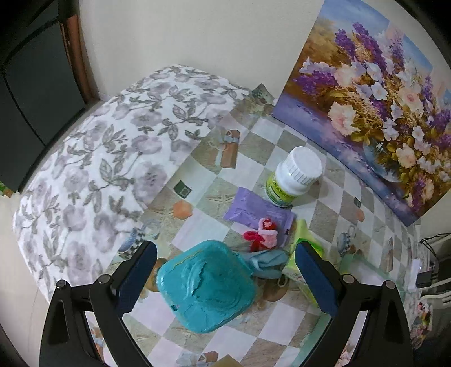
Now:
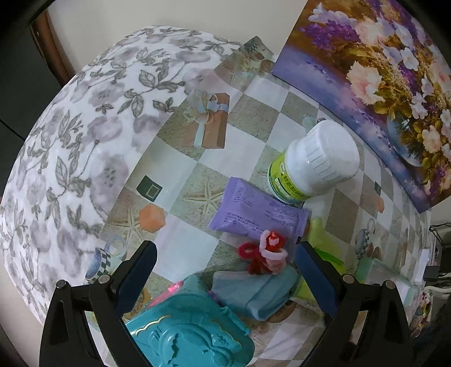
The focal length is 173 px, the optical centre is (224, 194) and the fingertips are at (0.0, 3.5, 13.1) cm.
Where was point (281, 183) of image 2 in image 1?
[273, 189]
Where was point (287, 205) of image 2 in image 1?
[278, 207]
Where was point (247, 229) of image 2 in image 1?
[249, 219]
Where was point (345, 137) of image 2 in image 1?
[313, 155]
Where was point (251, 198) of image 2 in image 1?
[253, 200]
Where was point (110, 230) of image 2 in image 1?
[149, 215]
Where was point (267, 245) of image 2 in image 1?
[263, 227]
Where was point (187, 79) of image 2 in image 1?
[210, 117]
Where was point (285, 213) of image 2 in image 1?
[276, 211]
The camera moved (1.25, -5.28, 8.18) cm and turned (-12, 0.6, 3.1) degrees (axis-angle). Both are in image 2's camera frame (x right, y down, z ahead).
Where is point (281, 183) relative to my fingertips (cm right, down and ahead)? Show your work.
In image 1: (273, 189)
Lens distortion: small
With the camera's turn undone = (273, 189) rotated by (12, -0.6, -3.1) degrees = (271, 149)
Parallax in y = 149 - 183 = -34 px
Pixels from centre = 149 - 194 = -45 px
Depth = (focal length × move down - pixels from centre × move ahead) / parallax = (173 × (-5.28) - (-45) × 8.18) / (-34) = (-913.44 - (-368.1)) / (-34) = -545.34 / (-34) = 16.0 cm
Right of the camera ≈ 5.5 cm
Down from the camera ≈ -1.0 cm
Offset = (right, down, depth) - fingertips = (5.5, -1.0, 16.0) - (0.0, 3.5, 13.1) = (5.5, -4.5, 2.9) cm
Between the fingers? no
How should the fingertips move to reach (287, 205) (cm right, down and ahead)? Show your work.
In image 1: (278, 207)
Lens distortion: small
With the camera's turn undone = (278, 207) rotated by (12, -0.6, -3.1) degrees = (276, 168)
Parallax in y = 168 - 205 = -37 px
Pixels from centre = 168 - 194 = -26 px
Depth = (focal length × move down - pixels from centre × move ahead) / parallax = (173 × (-5.28) - (-26) × 8.18) / (-37) = (-913.44 - (-212.68)) / (-37) = -700.76 / (-37) = 18.9 cm
Right of the camera ≈ 7.2 cm
Down from the camera ≈ 1.3 cm
Offset = (right, down, depth) - fingertips = (7.2, 1.3, 18.9) - (0.0, 3.5, 13.1) = (7.2, -2.2, 5.8) cm
Between the fingers? no
